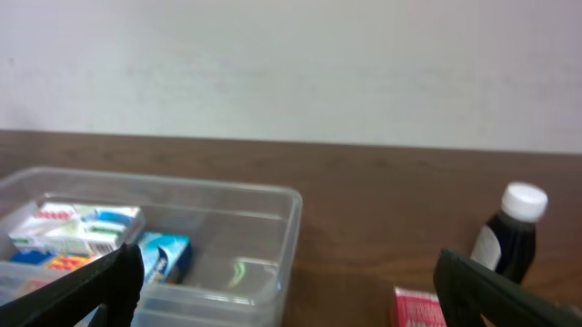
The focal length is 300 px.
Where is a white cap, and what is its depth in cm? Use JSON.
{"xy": [524, 201], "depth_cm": 25.1}
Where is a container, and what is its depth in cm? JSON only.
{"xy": [237, 218], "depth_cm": 30.9}
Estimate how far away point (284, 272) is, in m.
0.214
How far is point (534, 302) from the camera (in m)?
0.062
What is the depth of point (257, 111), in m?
0.592
